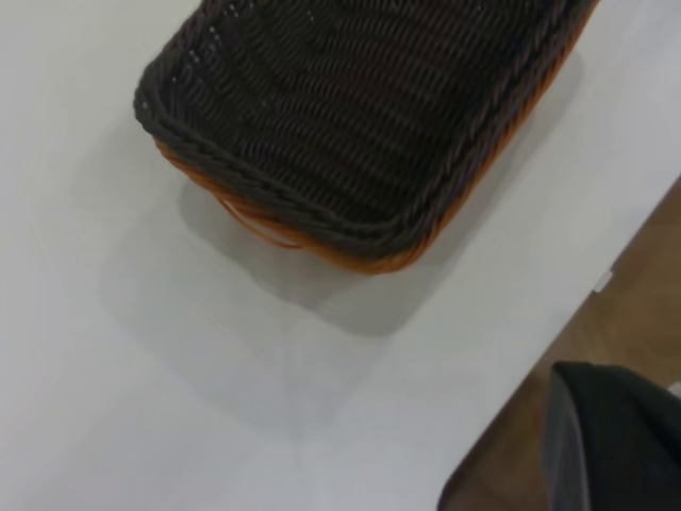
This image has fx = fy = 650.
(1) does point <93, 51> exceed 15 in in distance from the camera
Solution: Yes
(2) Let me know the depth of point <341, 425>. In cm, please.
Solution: It's about 42.2 cm away.
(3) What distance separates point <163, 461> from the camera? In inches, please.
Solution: Roughly 16.1 in from the viewpoint.
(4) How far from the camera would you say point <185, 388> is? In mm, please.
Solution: About 424 mm from the camera.
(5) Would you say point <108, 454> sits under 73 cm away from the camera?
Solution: Yes
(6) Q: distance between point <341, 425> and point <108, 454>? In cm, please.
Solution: About 14.6 cm apart.
